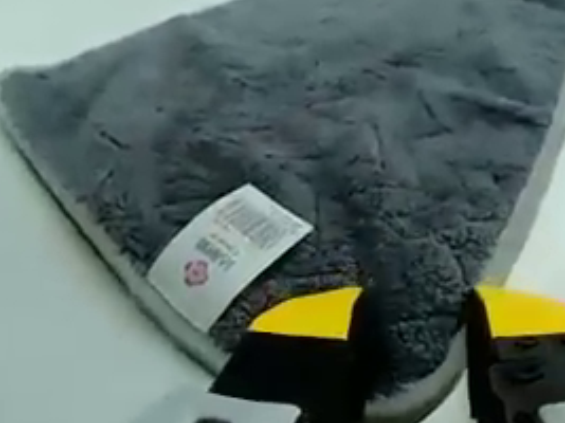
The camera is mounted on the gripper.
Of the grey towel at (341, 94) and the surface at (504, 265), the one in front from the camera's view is the surface at (504, 265).
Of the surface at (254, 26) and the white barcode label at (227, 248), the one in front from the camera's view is the white barcode label at (227, 248).
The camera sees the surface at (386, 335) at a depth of 11.7 centimetres.
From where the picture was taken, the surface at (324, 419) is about 7.7 centimetres away.
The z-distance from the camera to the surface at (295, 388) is 8.5 centimetres.
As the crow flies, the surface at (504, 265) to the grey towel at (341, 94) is 13.6 centimetres.
